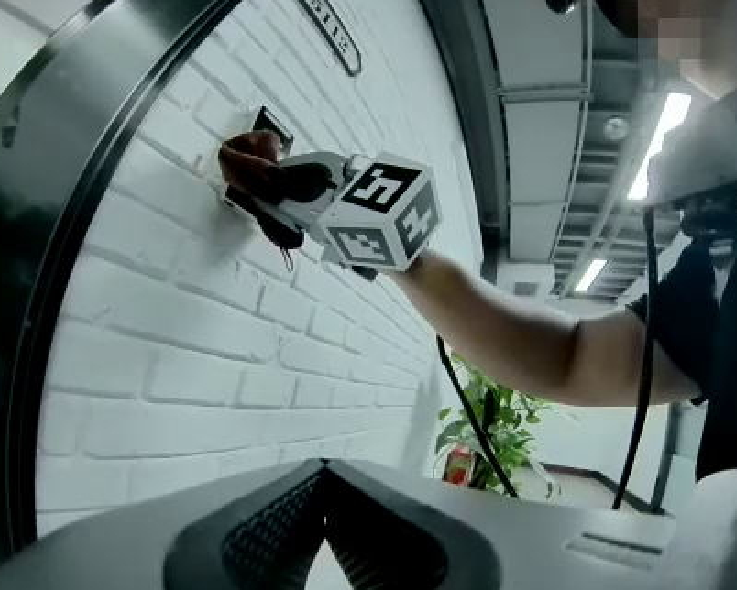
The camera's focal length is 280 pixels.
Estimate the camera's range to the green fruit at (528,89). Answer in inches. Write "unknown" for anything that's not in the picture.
unknown

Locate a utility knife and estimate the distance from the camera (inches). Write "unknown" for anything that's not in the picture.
unknown

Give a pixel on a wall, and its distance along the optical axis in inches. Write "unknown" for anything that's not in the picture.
(217,360), 11.9 in

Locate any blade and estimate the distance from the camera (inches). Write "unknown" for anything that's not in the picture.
unknown

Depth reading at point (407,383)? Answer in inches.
40.7

